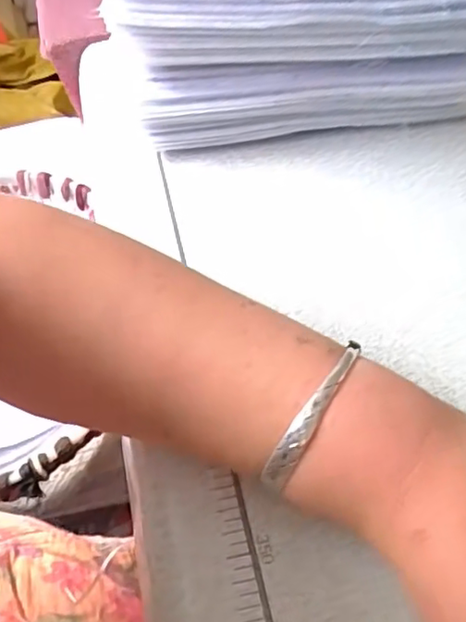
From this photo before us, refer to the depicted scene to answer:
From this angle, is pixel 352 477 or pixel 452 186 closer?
pixel 352 477

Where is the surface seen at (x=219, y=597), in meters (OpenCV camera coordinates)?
(-0.005, 0.114, 0.239)

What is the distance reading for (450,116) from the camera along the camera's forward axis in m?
0.417

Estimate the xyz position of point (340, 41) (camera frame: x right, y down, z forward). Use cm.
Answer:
(6.3, -15.7, 34.9)

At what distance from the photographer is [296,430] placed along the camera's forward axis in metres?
0.209

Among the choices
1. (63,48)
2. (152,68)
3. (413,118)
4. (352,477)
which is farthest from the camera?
(63,48)

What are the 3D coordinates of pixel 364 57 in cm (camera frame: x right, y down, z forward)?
(7.9, -15.2, 36.0)

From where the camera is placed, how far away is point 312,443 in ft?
0.677

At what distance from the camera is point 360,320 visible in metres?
0.323

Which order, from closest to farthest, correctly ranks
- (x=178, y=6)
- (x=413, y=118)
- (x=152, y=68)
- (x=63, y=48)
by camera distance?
1. (x=178, y=6)
2. (x=152, y=68)
3. (x=413, y=118)
4. (x=63, y=48)

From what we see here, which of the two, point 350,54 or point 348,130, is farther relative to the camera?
point 348,130

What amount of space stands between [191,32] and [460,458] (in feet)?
0.880

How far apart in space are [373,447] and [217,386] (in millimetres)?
58

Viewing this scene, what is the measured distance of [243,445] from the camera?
22.1 centimetres

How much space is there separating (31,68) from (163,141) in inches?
50.47

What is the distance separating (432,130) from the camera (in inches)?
16.62

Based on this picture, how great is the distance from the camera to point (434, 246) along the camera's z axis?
35.5 centimetres

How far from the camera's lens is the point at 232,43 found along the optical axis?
0.349 meters

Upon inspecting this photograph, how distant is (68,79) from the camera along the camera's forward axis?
551mm

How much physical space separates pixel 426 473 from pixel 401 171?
9.81 inches

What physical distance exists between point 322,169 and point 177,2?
0.139m

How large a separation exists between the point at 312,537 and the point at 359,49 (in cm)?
27.2

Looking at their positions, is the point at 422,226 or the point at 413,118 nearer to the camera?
the point at 422,226
